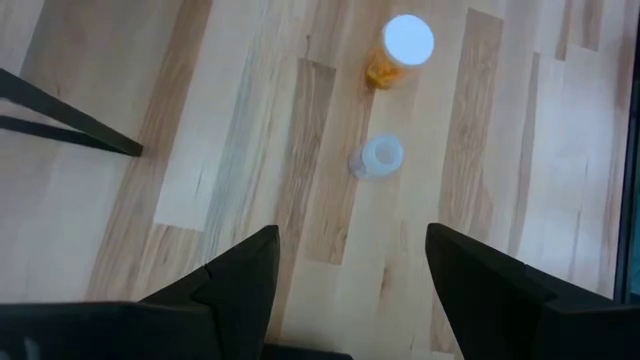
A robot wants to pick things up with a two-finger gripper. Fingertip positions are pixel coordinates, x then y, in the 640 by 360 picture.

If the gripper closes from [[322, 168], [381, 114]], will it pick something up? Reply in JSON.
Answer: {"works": false, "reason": "slips"}

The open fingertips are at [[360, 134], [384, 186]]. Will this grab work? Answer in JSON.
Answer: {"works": true}

